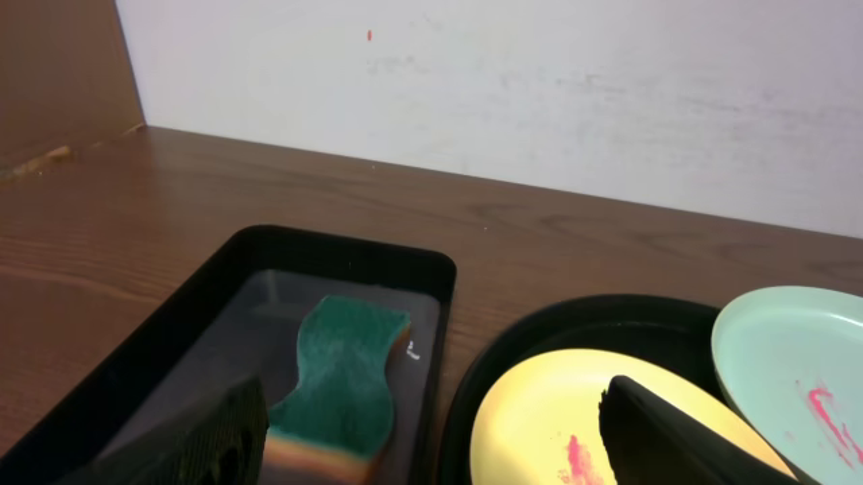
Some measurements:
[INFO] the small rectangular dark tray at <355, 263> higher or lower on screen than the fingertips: higher
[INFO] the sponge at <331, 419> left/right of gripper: left
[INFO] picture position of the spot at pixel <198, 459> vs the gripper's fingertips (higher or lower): lower
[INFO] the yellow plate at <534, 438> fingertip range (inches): 7.9
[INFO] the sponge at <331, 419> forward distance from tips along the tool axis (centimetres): 10.1
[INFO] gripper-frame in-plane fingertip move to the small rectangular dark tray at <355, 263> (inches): 2.7 left, then 4.4 down
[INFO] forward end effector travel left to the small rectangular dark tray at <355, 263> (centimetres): 26.4
